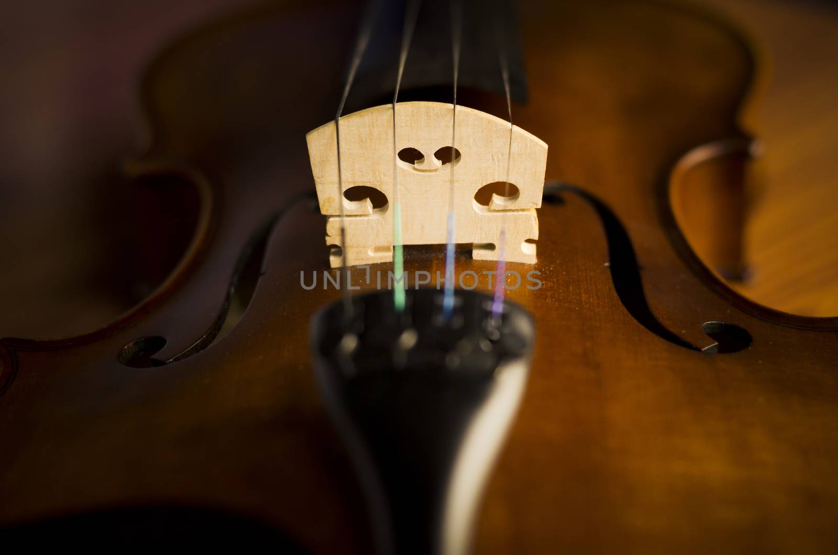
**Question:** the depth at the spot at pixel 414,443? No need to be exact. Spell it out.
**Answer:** one hundred forty-five millimetres

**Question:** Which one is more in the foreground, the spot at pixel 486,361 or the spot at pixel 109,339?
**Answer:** the spot at pixel 486,361

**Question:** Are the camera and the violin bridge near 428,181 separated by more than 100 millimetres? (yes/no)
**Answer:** yes

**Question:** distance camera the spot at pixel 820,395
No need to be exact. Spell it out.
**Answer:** one hundred seventy millimetres

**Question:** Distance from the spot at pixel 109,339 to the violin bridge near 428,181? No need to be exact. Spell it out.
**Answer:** sixty-six millimetres

